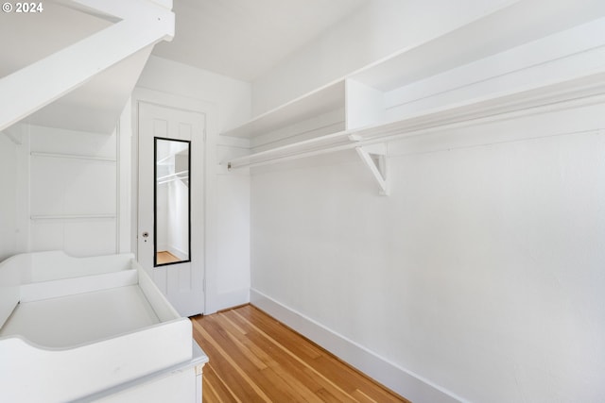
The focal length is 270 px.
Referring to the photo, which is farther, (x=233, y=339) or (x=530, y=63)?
(x=233, y=339)

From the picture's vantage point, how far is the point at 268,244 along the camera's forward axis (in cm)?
304

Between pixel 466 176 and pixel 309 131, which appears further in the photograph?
pixel 309 131

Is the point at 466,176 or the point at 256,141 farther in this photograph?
the point at 256,141

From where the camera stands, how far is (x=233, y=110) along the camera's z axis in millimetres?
3244

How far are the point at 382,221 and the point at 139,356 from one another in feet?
5.05

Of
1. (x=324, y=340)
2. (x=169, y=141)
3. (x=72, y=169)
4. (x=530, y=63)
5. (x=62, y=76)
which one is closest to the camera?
(x=62, y=76)

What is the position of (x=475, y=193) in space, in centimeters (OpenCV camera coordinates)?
(92, -5, 145)

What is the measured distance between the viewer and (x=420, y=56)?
140 cm

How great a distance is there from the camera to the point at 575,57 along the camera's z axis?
3.84 ft

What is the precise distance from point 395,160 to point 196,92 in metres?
2.33

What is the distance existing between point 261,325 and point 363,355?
3.80 ft

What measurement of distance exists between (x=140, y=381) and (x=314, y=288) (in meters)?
1.80

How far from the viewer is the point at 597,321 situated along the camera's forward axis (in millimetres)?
1111

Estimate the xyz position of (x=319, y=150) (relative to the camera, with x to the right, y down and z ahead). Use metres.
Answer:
(0.12, -0.37, 1.96)

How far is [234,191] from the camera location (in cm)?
323

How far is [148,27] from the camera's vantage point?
0.81 metres

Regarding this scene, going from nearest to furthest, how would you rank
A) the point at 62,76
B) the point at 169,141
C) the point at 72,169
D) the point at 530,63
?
1. the point at 62,76
2. the point at 530,63
3. the point at 72,169
4. the point at 169,141

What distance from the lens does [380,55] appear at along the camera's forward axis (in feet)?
6.35

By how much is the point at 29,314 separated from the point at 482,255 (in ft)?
7.35

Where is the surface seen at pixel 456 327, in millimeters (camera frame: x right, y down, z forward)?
(859, 703, 1522)

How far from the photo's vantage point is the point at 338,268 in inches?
87.9

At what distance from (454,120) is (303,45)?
185 cm
